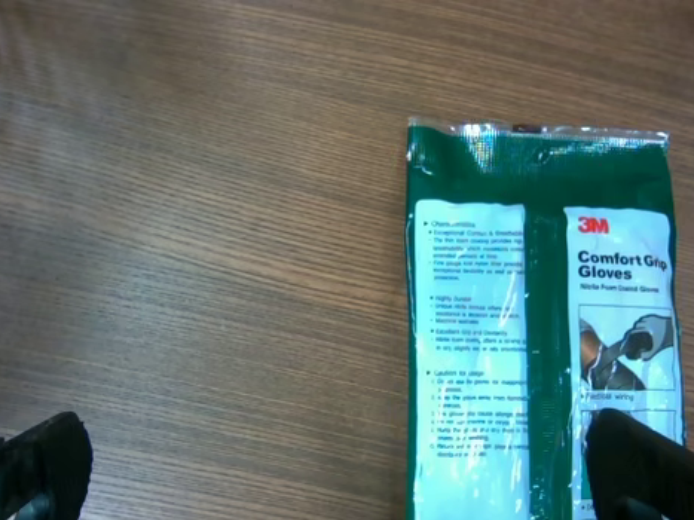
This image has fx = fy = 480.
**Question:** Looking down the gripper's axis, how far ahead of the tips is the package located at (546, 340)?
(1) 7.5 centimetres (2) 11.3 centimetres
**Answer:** 2

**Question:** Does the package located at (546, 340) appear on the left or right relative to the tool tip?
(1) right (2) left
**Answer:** 1

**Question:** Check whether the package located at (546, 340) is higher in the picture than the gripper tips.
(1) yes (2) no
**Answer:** 1

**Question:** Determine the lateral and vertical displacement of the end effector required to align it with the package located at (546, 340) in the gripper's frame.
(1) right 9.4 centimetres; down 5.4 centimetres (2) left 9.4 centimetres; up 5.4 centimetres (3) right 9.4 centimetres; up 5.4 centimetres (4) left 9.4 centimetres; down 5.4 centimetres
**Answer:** 1

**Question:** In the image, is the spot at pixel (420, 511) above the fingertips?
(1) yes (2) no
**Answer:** 2

